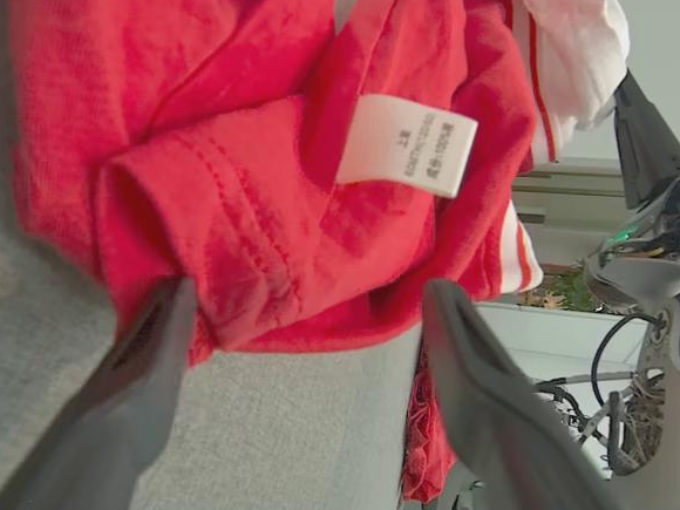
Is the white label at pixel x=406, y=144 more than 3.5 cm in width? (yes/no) no
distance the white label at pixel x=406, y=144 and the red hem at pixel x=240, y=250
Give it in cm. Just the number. 4.9
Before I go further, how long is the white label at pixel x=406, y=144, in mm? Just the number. 27
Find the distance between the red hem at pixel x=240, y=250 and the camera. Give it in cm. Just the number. 10.3
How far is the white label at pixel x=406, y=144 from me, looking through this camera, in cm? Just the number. 12.8
